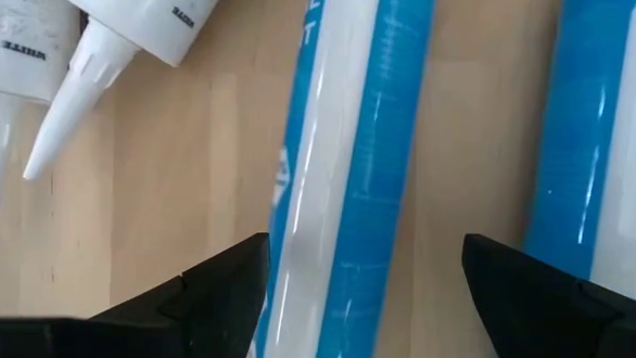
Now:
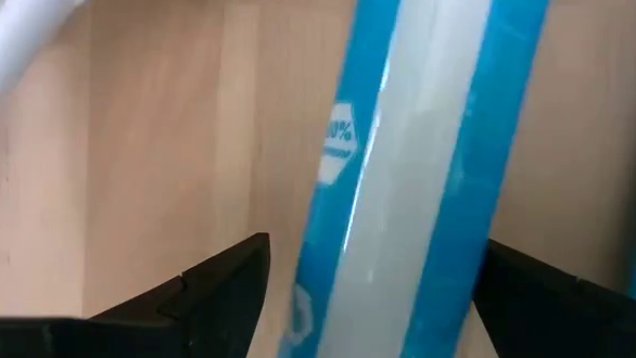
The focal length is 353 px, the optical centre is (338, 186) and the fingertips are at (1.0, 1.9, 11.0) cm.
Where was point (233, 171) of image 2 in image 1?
[222, 199]
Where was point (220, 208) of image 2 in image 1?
[213, 227]
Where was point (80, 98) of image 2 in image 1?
[108, 150]
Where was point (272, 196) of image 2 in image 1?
[250, 215]
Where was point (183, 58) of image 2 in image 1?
[184, 115]
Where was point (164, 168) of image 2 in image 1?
[171, 199]
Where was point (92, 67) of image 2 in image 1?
[116, 128]
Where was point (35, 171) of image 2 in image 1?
[73, 206]
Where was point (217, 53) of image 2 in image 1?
[208, 110]
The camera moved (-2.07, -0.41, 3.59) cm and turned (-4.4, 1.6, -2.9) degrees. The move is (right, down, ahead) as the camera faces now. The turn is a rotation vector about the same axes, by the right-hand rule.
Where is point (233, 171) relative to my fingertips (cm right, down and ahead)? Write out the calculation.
Match in image 1: (222, 199)
Lens distortion: small
Without the rotation = (222, 199) rotated by (4.4, -1.6, 2.9) degrees = (211, 166)
Parallax in x = 211 - 233 = -22 px
Pixels from centre = 211 - 338 = -127 px
Depth = (focal length * move right - pixels from centre * move ahead) / parallax = (353 * (-2.07) - (-127) * 3.59) / (-22) = (-730.71 - (-455.93)) / (-22) = -274.78 / (-22) = 12.5 cm
Right of the camera = (x - centre x) * depth / focal length = (233 - 338) * 12.5 / 353 = -3.7 cm
Down from the camera = (y - centre y) * depth / focal length = (171 - 186) * 12.5 / 353 = -0.5 cm
From the fingertips = (right, down, depth) - fingertips = (-3.7, -0.5, 12.5) - (1.0, 1.9, 11.0) = (-4.7, -2.4, 1.5) cm
Is that point where the fingertips would close? no
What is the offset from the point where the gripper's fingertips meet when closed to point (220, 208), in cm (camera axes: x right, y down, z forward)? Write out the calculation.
Match in image 1: (213, 227)
Lens distortion: small
Without the rotation = (213, 227) rotated by (4.4, -1.6, 2.9) degrees = (201, 193)
Parallax in x = 201 - 220 = -19 px
Pixels from centre = 201 - 338 = -137 px
Depth = (focal length * move right - pixels from centre * move ahead) / parallax = (353 * (-2.07) - (-137) * 3.59) / (-19) = (-730.71 - (-491.83)) / (-19) = -238.88 / (-19) = 12.6 cm
Right of the camera = (x - centre x) * depth / focal length = (220 - 338) * 12.6 / 353 = -4.2 cm
Down from the camera = (y - centre y) * depth / focal length = (208 - 186) * 12.6 / 353 = 0.8 cm
From the fingertips = (right, down, depth) - fingertips = (-4.2, 0.8, 12.6) - (1.0, 1.9, 11.0) = (-5.2, -1.1, 1.6) cm
Is that point where the fingertips would close? no
